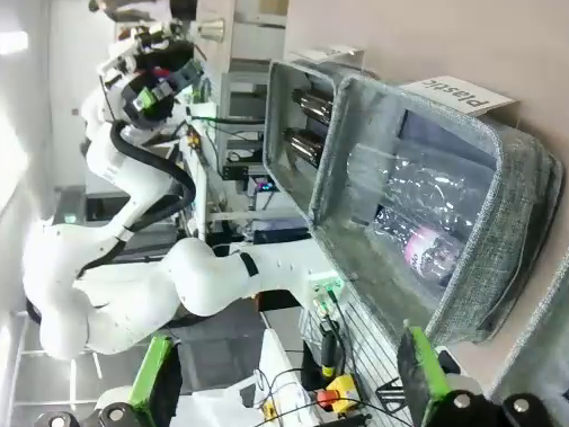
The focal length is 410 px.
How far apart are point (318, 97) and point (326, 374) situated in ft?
2.28

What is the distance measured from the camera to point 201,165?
2.30 meters

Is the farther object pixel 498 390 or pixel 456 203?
pixel 456 203

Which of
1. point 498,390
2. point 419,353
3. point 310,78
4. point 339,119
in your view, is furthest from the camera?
point 310,78

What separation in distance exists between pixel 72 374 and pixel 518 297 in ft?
10.77

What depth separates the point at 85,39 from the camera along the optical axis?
14.409ft

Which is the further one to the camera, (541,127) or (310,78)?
(310,78)

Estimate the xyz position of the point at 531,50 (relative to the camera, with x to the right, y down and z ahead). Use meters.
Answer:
(0.233, -0.157, 0.317)

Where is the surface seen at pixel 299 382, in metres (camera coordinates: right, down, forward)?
(0.041, 0.458, 1.046)

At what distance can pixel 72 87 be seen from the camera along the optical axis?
4.67m

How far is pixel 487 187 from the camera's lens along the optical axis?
1.259 feet

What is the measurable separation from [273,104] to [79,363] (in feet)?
9.82

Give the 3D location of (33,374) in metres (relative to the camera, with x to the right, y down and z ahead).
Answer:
(-1.986, 1.252, 2.624)

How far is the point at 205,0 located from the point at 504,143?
2.58m

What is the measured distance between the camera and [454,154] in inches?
16.72

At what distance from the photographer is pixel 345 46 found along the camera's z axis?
635mm

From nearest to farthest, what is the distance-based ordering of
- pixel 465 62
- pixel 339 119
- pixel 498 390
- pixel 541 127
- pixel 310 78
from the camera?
pixel 498 390 < pixel 541 127 < pixel 465 62 < pixel 339 119 < pixel 310 78

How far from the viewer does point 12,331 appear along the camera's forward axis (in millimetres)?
2833

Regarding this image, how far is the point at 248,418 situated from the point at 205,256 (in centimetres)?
59.1

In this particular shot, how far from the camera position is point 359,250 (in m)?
0.53

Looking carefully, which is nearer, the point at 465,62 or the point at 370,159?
the point at 465,62

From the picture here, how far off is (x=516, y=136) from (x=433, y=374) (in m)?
0.27

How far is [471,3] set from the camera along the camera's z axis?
0.38m
